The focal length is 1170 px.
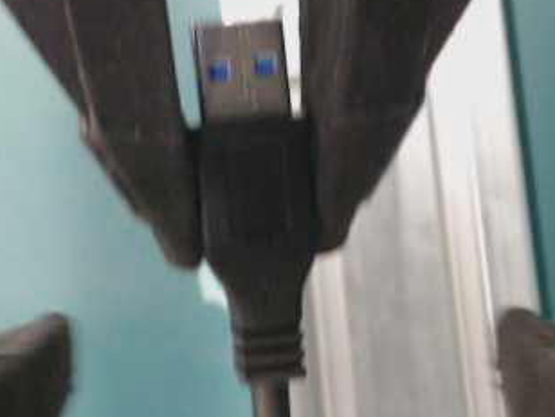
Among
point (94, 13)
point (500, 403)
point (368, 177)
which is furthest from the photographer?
point (500, 403)

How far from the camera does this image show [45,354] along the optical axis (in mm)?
145

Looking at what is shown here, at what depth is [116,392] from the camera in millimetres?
254

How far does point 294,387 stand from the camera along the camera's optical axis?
23.2 cm

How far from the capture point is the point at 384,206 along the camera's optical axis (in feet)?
0.793

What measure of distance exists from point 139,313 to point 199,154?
12.3 cm

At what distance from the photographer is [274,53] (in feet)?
0.464

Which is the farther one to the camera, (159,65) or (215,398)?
(215,398)

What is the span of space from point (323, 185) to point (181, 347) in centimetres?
12.4

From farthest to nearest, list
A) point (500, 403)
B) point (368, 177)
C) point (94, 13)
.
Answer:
point (500, 403)
point (368, 177)
point (94, 13)

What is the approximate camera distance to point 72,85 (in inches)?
4.78

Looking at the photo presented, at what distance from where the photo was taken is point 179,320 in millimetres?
258

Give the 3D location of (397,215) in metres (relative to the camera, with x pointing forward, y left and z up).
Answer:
(0.241, -0.025, -0.001)

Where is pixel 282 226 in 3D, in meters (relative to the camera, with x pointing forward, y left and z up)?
(0.144, -0.001, -0.002)

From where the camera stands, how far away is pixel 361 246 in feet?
0.786

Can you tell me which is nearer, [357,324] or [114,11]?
[114,11]

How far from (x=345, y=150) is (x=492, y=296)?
0.114 m

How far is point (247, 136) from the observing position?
140 millimetres

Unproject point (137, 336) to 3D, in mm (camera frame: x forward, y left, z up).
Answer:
(257, 31, -28)

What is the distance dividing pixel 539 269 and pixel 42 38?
0.557 ft

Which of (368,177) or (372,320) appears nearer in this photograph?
(368,177)
